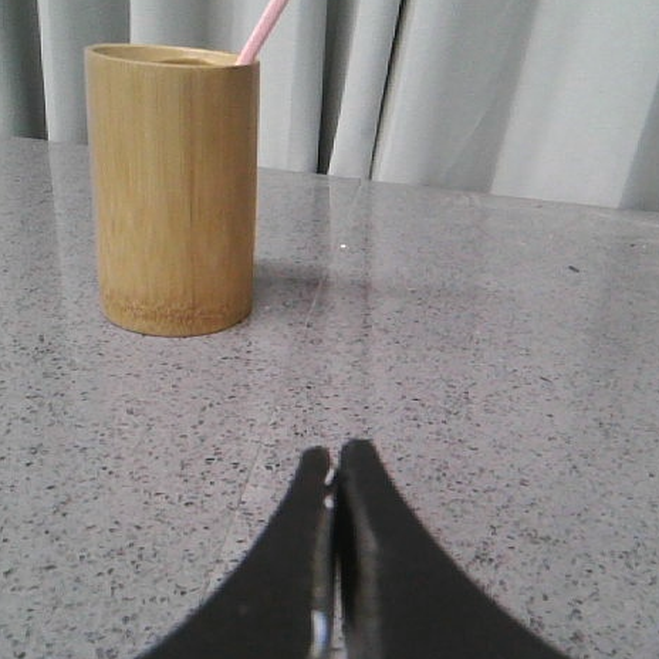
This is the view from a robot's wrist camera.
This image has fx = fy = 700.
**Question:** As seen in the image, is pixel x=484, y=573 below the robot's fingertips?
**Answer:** yes

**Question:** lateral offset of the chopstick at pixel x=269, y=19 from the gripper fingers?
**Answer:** left: 3.3 cm

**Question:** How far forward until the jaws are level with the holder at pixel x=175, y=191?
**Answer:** 20.8 cm

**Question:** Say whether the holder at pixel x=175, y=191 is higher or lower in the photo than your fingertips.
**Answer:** higher

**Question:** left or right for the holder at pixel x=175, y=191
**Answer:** left

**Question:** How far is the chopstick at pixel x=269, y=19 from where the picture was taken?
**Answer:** 31.1 cm

